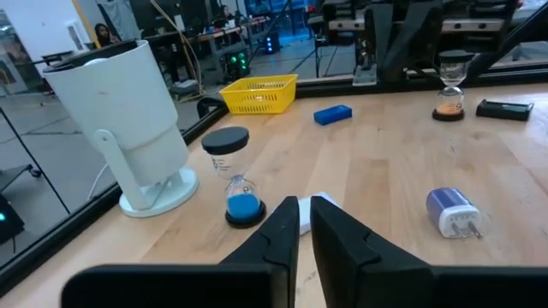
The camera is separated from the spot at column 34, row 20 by 4.307 meters.
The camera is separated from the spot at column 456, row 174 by 0.308 meters.
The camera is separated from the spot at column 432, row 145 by 0.370 meters.
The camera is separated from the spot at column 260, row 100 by 0.576 meters.
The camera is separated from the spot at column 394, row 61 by 0.259 meters.
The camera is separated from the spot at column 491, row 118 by 0.410 meters.
